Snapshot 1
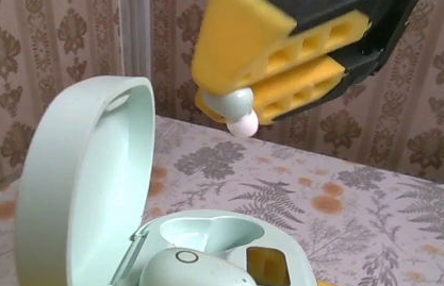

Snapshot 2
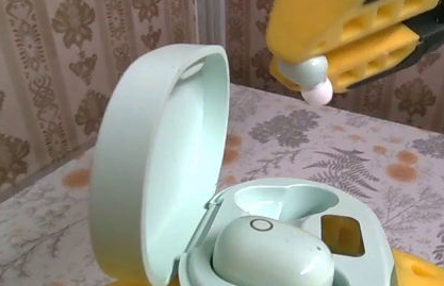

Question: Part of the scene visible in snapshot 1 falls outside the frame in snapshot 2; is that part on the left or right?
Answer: right

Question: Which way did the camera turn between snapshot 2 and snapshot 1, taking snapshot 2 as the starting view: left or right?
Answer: right

